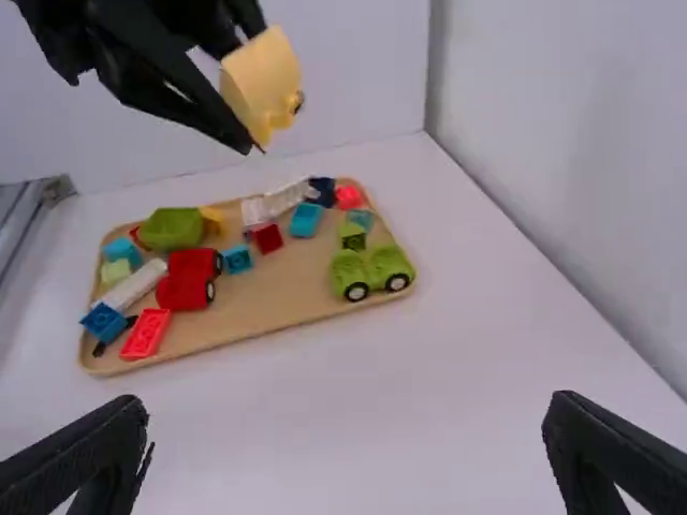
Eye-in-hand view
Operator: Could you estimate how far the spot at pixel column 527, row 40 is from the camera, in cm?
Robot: 51.2 cm
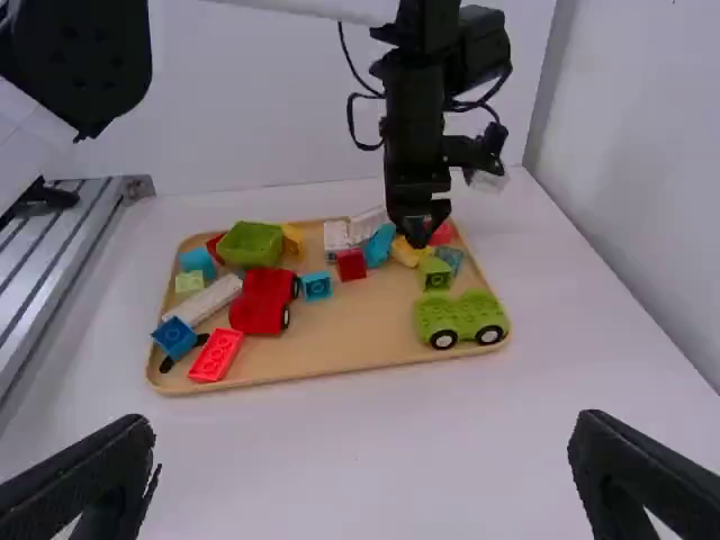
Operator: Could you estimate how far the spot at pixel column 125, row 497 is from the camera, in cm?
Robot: 8.5 cm
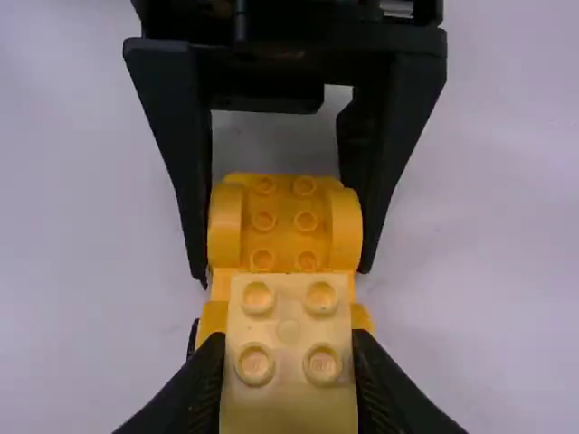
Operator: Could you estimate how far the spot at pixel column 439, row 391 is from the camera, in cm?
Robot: 13.1 cm
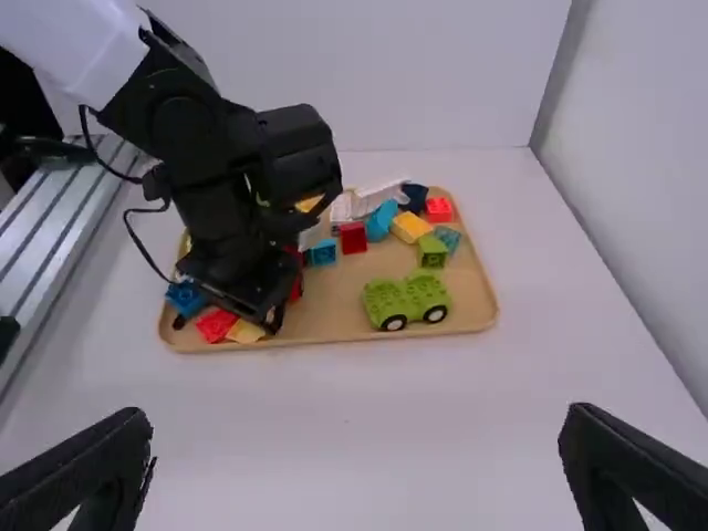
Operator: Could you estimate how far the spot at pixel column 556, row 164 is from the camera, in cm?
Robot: 72.5 cm
